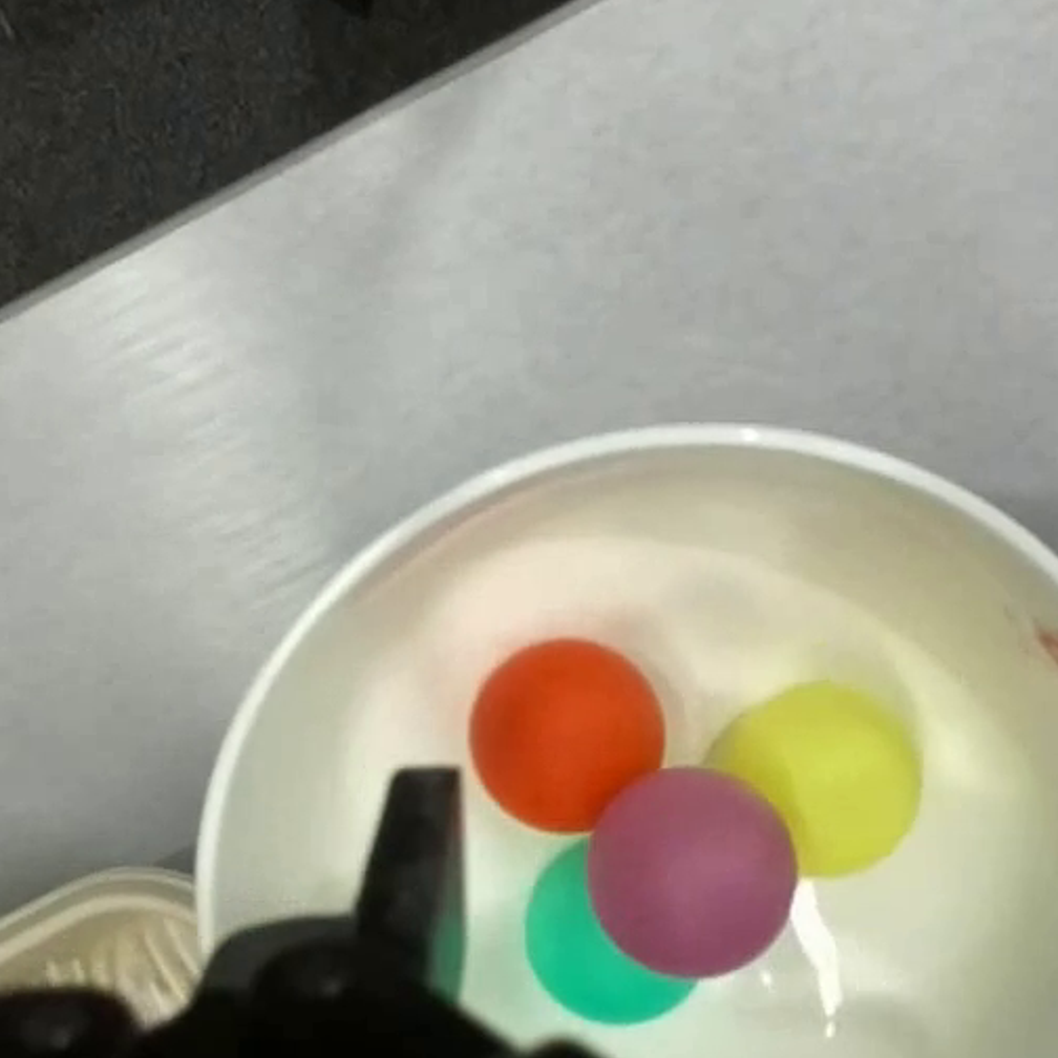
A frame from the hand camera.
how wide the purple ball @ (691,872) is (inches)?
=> 1.6 inches, roughly.
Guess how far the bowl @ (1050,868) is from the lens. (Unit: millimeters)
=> Close to 310 millimeters.
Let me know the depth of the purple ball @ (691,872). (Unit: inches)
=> About 11.4 inches from the camera.
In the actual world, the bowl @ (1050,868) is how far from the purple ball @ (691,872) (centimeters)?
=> Just about 7.7 centimeters.
